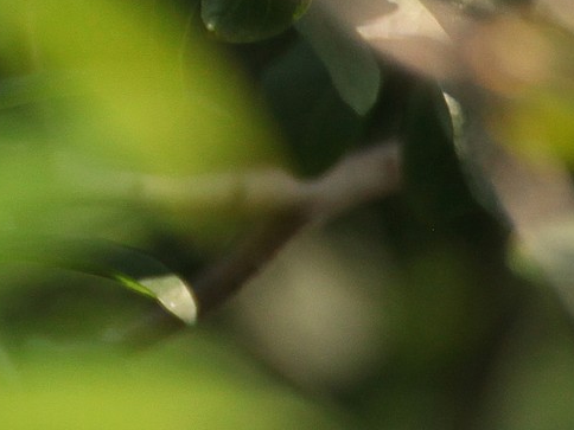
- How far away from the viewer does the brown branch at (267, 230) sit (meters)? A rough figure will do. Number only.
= 0.62
